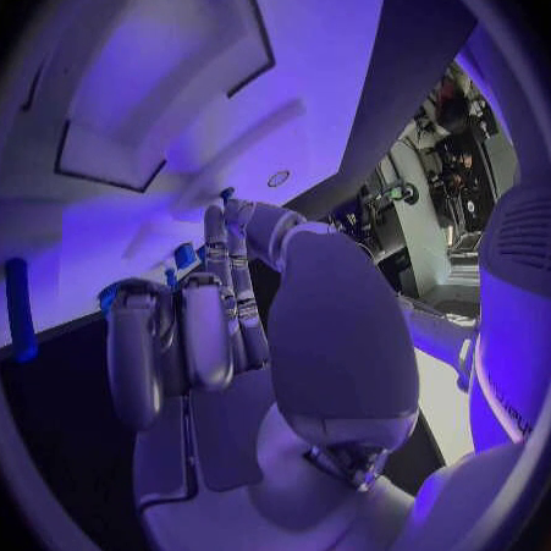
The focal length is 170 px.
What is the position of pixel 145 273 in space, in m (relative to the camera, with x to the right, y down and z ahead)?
(-0.163, -0.002, 0.167)

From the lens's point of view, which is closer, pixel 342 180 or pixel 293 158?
pixel 293 158

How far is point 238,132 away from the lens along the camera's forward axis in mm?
77

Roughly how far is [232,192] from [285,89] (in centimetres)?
7.4

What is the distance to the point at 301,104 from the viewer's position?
7.9cm

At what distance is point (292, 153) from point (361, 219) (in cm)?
50.6

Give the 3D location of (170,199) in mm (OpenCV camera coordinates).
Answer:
(-73, -42, 94)

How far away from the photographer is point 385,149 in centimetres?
21.6

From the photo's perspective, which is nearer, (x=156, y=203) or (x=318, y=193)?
(x=156, y=203)

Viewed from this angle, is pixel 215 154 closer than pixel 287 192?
Yes

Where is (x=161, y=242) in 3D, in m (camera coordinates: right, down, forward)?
(-0.109, -0.025, 0.133)

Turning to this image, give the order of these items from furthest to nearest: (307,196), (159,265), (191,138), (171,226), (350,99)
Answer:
(307,196) → (159,265) → (171,226) → (350,99) → (191,138)

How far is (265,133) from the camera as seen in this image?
8.8 cm

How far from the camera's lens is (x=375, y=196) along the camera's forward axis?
1137 millimetres

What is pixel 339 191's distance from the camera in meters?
0.33

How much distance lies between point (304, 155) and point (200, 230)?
0.12 m

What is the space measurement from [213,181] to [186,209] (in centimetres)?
3.2

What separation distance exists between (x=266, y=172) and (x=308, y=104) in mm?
59

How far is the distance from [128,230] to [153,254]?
2.25 inches

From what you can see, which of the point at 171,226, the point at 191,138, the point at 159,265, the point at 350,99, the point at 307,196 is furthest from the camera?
the point at 307,196

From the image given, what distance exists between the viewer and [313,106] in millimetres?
84

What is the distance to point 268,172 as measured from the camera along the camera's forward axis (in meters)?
0.13

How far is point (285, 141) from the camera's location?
105 millimetres
